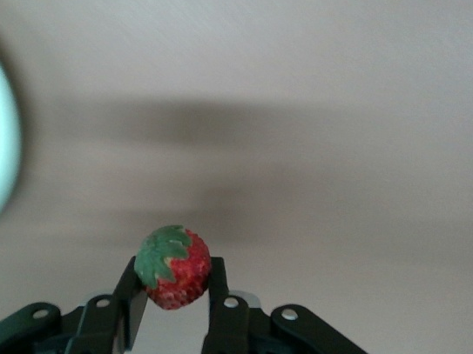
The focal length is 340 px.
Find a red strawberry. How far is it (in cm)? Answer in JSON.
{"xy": [173, 262], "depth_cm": 13.1}
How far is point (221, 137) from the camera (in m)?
0.237
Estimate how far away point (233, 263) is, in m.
0.264
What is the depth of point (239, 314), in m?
0.110
